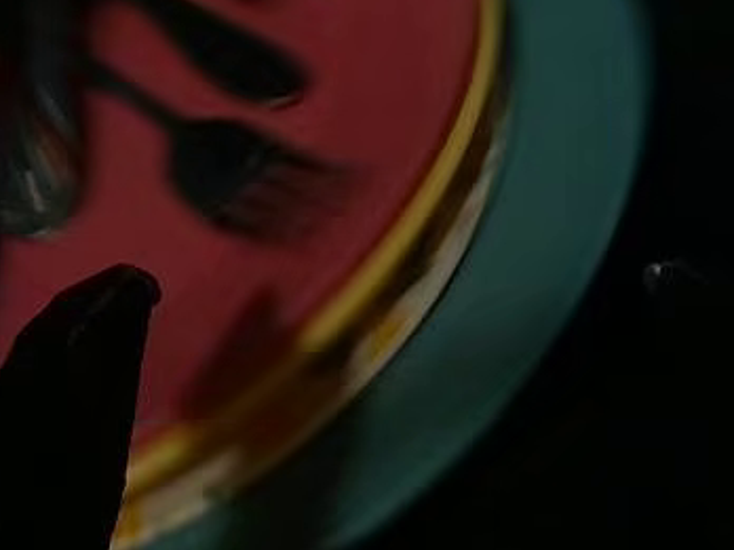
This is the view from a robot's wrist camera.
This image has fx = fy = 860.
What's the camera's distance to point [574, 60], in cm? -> about 16.5 centimetres
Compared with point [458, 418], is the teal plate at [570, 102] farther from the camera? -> yes
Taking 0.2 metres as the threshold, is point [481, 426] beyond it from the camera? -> no
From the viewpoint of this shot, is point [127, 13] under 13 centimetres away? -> no
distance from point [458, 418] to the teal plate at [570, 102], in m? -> about 0.064 metres
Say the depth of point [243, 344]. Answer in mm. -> about 145 millimetres
